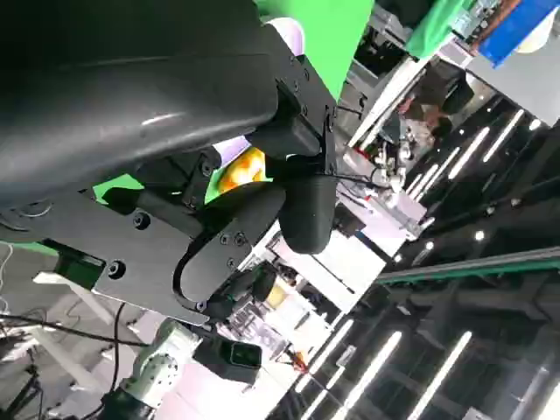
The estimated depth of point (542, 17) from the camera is 31.9 inches.
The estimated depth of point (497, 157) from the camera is 191.6 inches.
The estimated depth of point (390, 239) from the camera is 140.5 inches.
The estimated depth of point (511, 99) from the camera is 46.3 inches.
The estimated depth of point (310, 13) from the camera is 15.8 inches.
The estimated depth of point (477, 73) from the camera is 47.3 inches.
